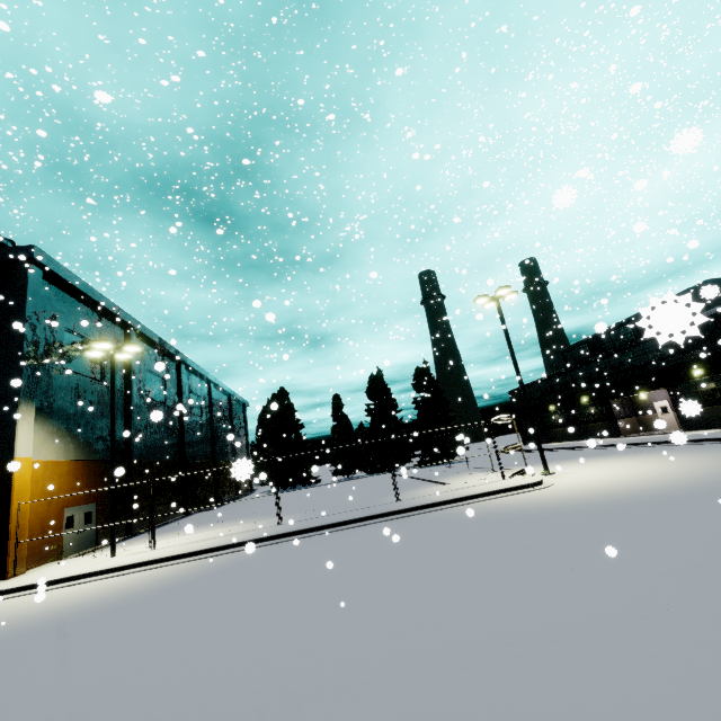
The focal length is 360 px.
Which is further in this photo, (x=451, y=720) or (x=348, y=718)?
(x=348, y=718)

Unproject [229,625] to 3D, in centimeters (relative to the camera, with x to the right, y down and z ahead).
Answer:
(-248, 501, 681)

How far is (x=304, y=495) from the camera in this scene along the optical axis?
33188 millimetres

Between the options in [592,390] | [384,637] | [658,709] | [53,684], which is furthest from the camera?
[592,390]

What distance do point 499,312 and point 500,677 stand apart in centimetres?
1873

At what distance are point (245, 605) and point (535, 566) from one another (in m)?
6.06

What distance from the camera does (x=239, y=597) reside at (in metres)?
8.33

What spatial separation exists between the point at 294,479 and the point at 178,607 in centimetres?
4444

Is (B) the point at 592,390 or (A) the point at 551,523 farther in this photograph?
(B) the point at 592,390

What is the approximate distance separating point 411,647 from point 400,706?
119 cm

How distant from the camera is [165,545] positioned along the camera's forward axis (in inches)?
651

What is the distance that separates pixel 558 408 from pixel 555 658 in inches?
1706

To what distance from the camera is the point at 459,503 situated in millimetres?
14969

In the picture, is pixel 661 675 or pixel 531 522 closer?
pixel 661 675

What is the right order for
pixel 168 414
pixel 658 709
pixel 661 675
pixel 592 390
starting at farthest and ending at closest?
pixel 592 390 > pixel 168 414 > pixel 661 675 > pixel 658 709

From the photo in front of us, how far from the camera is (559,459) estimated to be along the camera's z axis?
1013 inches

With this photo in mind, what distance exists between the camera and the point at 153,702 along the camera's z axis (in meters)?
4.75

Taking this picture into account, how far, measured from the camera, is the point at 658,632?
4.30 m

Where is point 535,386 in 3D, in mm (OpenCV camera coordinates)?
(22399, 3385, 46094)

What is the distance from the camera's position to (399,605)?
6336 mm

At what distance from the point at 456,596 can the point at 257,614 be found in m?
3.91

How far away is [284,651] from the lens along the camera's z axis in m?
5.46

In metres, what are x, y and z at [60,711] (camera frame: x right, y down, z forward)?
(-4.11, 4.80, 4.93)
